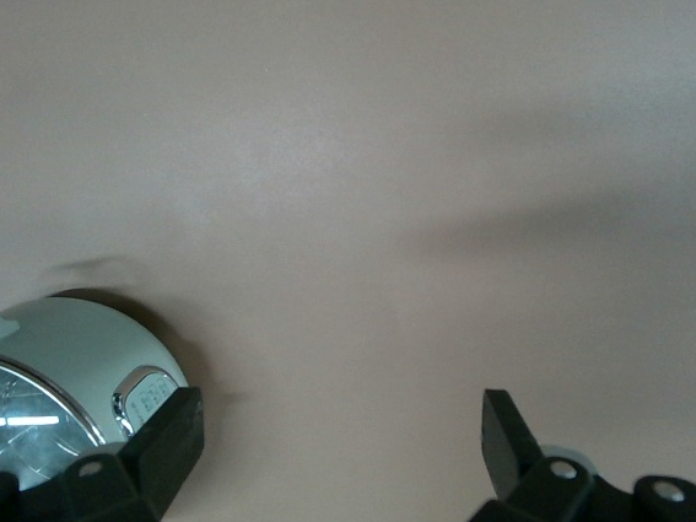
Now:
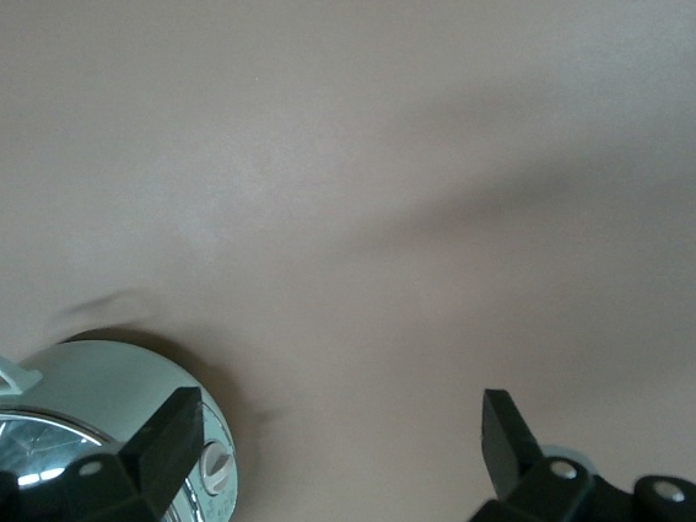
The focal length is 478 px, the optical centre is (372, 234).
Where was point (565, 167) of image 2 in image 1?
[561, 200]
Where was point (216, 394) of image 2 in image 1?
[186, 369]
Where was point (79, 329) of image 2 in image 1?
[66, 286]
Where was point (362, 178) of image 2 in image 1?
[356, 182]
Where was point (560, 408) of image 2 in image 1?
hidden
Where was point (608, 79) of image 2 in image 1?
[618, 117]
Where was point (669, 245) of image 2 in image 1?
[657, 294]
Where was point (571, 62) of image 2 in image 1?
[583, 94]
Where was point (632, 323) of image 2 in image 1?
[607, 367]
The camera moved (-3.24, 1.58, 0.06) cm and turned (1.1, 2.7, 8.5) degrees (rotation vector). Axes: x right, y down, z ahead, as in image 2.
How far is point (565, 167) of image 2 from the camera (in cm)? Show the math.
In image 1: (561, 200)
Lens distortion: small
Corrected for the turn = (561, 200) rotated by (-1.1, -2.7, -8.5) degrees = (529, 184)
Parallax in x = 529 - 565 = -36 px
Pixels from centre = 529 - 372 = 157 px
Depth = (focal length * move right - pixels from centre * move ahead) / parallax = (478 * (-3.24) - 157 * 0.06) / (-36) = (-1548.72 - 9.42) / (-36) = -1558.14 / (-36) = 43.3 cm
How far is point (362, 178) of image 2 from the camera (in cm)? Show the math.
In image 1: (356, 182)
Lens distortion: small
Corrected for the turn = (356, 182) rotated by (-1.1, -2.7, -8.5) degrees = (327, 196)
Parallax in x = 327 - 362 = -35 px
Pixels from centre = 327 - 372 = -45 px
Depth = (focal length * move right - pixels from centre * move ahead) / parallax = (478 * (-3.24) - (-45) * 0.06) / (-35) = (-1548.72 - (-2.7)) / (-35) = -1546.02 / (-35) = 44.2 cm
